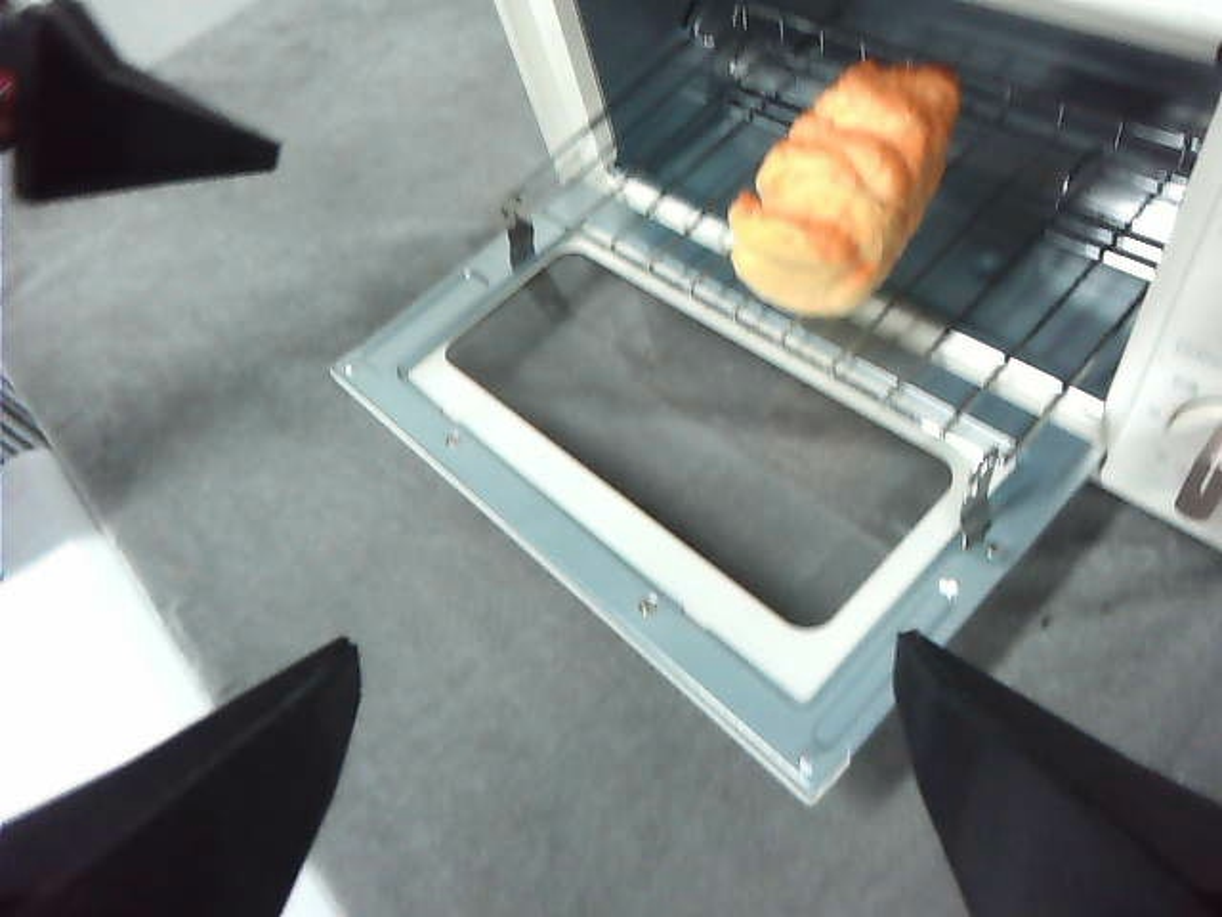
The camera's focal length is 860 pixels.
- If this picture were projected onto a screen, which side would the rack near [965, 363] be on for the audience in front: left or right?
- right
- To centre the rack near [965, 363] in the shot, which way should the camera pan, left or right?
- right
